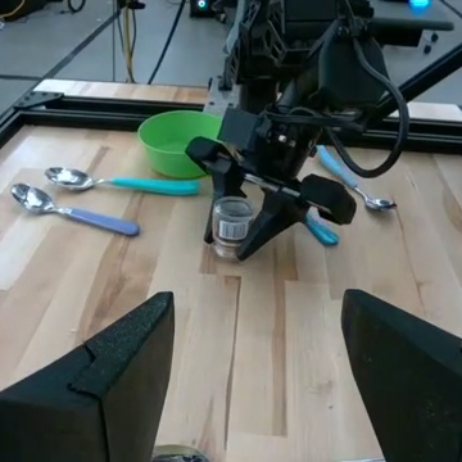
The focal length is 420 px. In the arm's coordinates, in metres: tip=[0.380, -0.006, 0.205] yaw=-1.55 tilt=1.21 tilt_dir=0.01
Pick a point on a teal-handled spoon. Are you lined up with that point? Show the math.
Teal-handled spoon: pixel (322, 231)
Spot straight below the gripper: below the picture
Offset right in the picture ≈ 0.106 m
Offset up in the picture ≈ 0.286 m
Picture right, in the arm's axes = (cos(yaw), sin(yaw)) = (cos(-1.55), sin(-1.55)) = (0.021, -1.000)
Picture up, in the arm's axes = (-sin(yaw), cos(yaw)) = (1.000, 0.021)
Move = offset right × picture right + offset up × picture up = 0.106 × (0.021, -1.000) + 0.286 × (1.000, 0.021) = (0.288, -0.100) m
New position = tip + move = (0.380, -0.006) + (0.288, -0.100) = (0.668, -0.106) m
Length of the move = √(0.288² + (-0.100)²) = 0.305 m
Lined up (within 0.02 m)? 0.305 ≥ 0.02, so no
